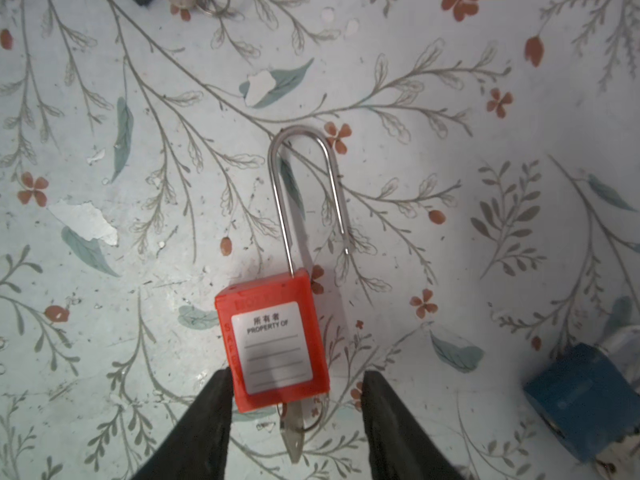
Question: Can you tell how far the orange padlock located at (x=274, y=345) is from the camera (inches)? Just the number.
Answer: 4.2

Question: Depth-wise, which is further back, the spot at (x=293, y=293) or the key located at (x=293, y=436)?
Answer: key located at (x=293, y=436)

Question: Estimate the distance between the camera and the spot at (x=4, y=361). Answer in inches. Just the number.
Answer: 4.6

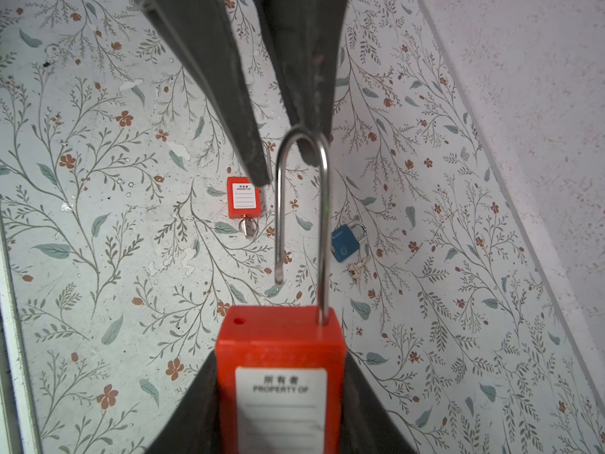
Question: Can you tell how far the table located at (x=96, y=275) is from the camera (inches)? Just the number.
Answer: 10.0

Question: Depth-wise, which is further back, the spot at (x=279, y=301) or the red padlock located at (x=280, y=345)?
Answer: spot at (x=279, y=301)

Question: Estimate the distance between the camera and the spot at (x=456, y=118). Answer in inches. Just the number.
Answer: 19.3

